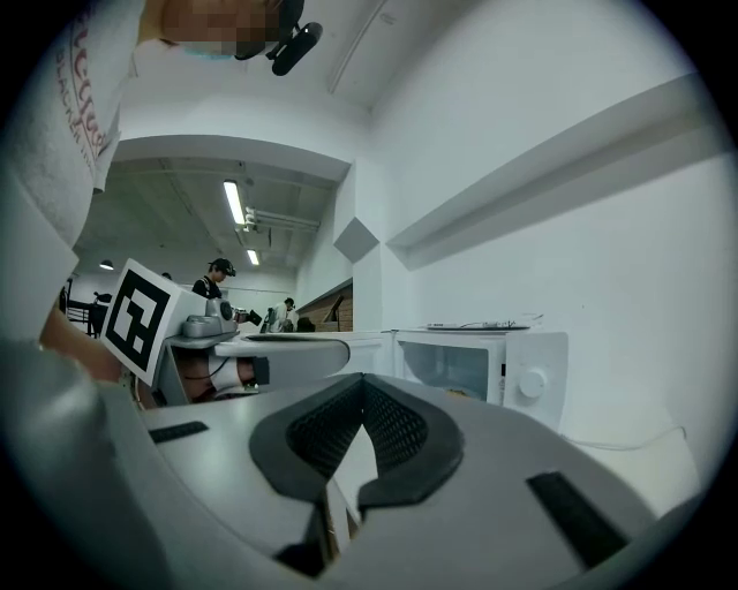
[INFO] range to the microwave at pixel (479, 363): 52.7 cm.
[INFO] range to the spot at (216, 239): 412.4 cm.
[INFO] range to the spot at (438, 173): 62.4 cm.
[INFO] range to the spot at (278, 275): 546.5 cm.
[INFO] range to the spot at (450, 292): 75.7 cm.
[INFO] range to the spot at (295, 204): 302.4 cm.
